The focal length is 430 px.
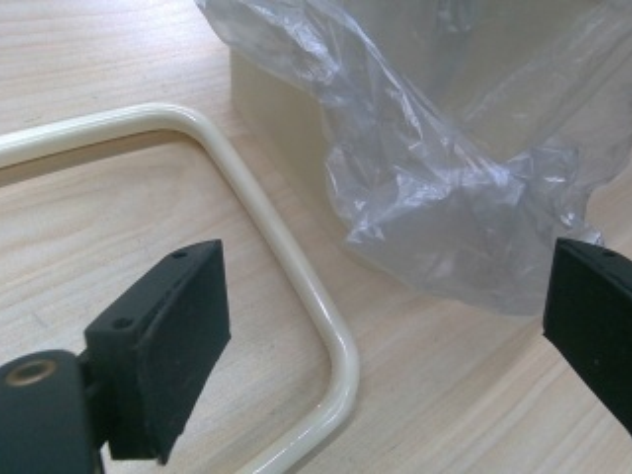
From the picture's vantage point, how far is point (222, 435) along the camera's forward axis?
154mm

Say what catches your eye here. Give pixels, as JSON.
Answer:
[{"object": "loose bag skirt", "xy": [441, 198]}]

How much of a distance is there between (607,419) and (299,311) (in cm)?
15.2

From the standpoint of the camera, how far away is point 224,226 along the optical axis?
0.635ft

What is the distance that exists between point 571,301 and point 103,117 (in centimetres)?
19.5

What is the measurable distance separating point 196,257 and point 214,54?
189mm

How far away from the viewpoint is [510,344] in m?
0.196

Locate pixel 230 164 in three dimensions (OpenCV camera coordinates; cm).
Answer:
(-3.9, -3.3, 20.1)

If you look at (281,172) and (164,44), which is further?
(164,44)

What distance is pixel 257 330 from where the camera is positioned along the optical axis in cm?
17.5

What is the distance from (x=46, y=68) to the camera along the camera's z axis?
214mm

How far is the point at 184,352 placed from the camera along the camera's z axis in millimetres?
78

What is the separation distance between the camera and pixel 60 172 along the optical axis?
18.9 centimetres

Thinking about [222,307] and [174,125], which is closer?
[222,307]

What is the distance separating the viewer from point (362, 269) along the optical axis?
0.198m

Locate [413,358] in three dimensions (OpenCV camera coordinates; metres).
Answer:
(0.042, 0.053, 0.183)

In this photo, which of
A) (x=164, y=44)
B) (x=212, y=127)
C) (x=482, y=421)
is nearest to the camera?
(x=482, y=421)

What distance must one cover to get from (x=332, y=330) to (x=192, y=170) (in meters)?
0.098
